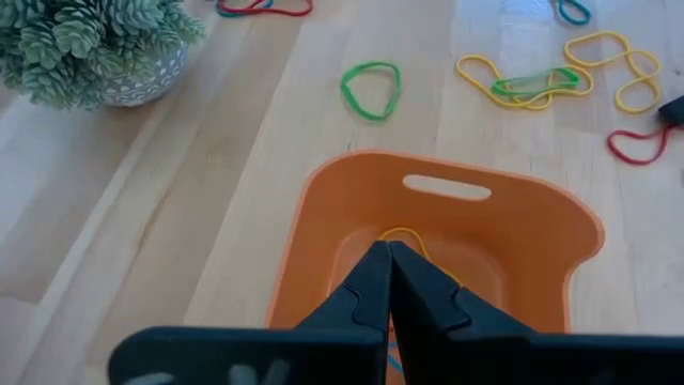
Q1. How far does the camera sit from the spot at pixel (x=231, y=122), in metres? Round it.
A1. About 0.28 metres from the camera.

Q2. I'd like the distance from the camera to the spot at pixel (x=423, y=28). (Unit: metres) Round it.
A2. Approximately 0.33 metres.

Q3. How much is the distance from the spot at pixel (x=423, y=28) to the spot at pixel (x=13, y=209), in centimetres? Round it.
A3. It's about 37 centimetres.

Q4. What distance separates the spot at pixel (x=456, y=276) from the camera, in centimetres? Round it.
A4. 23 centimetres, roughly.

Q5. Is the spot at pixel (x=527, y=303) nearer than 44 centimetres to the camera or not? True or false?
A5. True

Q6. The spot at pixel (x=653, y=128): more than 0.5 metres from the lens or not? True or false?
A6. False

